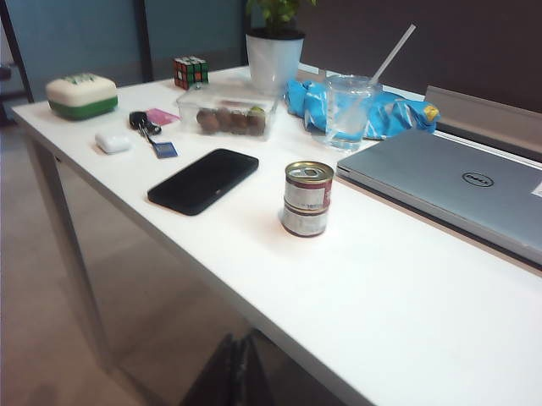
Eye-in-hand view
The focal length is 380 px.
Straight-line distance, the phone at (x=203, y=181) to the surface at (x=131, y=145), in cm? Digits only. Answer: 18.2
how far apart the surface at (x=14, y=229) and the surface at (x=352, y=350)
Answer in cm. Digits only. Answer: 183.7
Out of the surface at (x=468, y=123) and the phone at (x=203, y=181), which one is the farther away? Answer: surface at (x=468, y=123)
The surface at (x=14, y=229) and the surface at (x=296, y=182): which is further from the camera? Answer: surface at (x=14, y=229)
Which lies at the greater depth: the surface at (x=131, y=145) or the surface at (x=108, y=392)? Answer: surface at (x=108, y=392)
